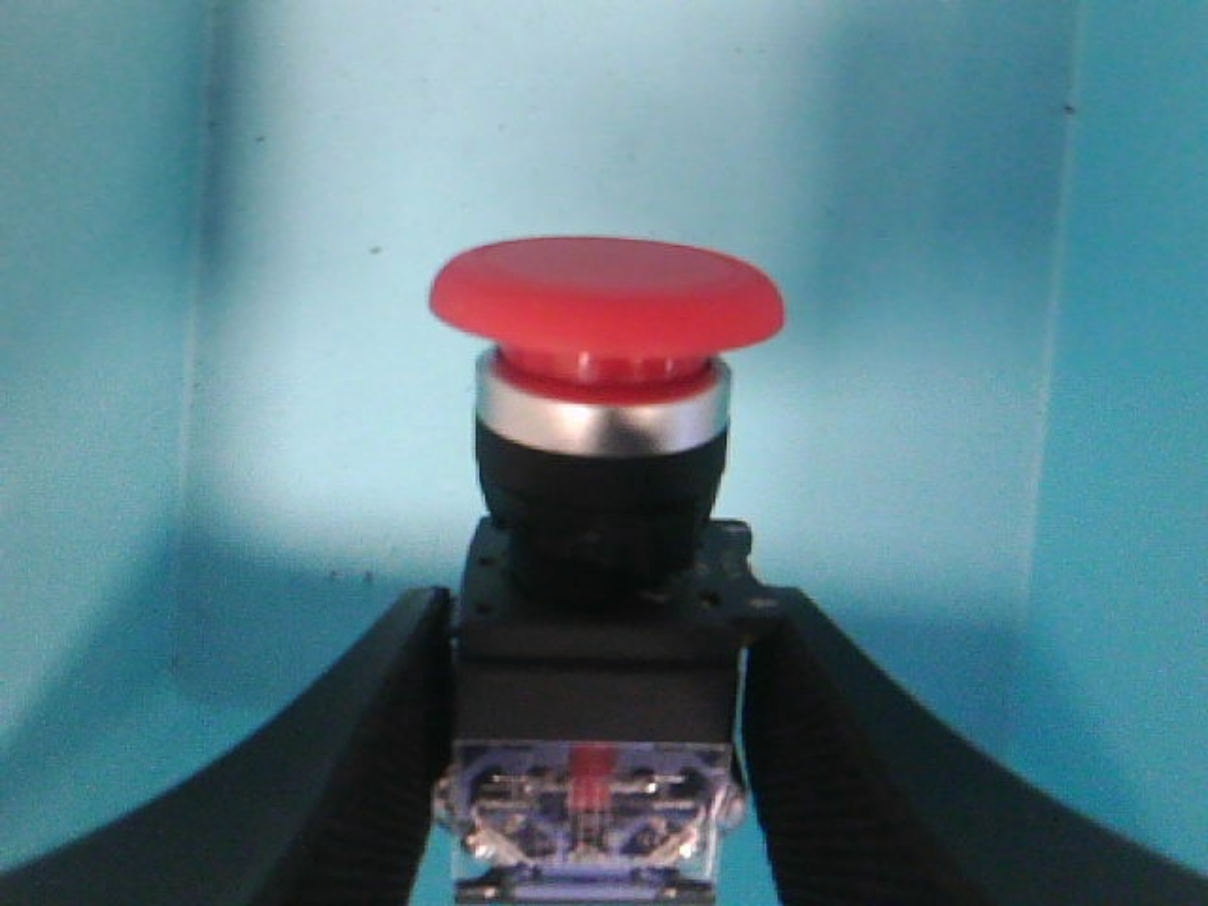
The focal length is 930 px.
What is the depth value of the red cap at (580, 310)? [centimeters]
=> Roughly 9.0 centimetres
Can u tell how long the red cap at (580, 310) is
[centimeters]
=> Roughly 3.7 centimetres
